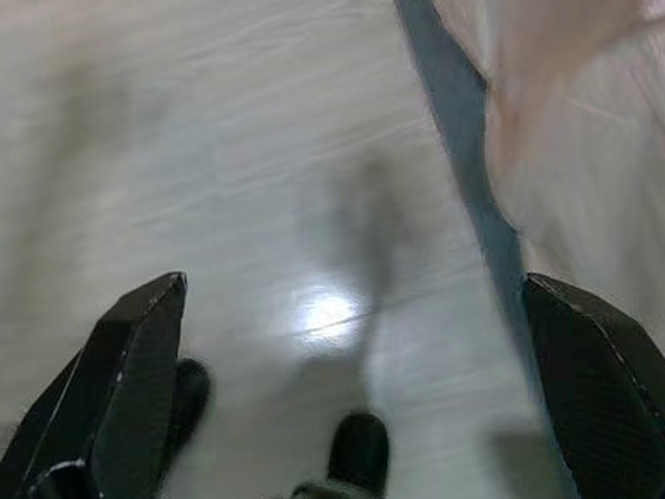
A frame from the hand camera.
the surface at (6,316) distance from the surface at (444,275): 594 millimeters.
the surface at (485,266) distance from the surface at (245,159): 308 millimeters.
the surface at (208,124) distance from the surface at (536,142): 460 millimeters.
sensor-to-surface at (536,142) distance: 332 millimeters.
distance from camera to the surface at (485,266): 649 millimeters.
